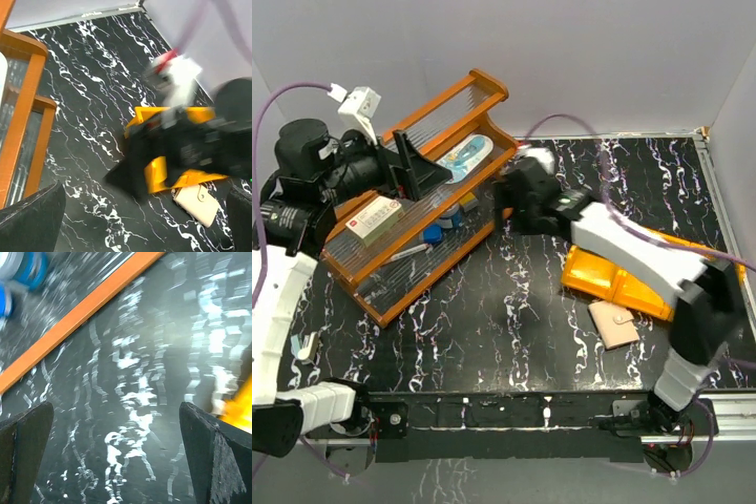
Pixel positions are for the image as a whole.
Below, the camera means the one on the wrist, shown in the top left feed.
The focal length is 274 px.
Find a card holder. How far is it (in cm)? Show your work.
Pixel: (198, 203)
Edges: (182, 188), (215, 216)
Apparent size = sqrt((215 - 182)**2 + (216 - 188)**2) = 43 px
True size ~ 10.5 cm
Distance from the camera = focal length * true size / apparent size = 274 * 10.5 / 43 = 66.9 cm
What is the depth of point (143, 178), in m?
0.322
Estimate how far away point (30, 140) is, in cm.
52.7
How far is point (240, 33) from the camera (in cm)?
75.1
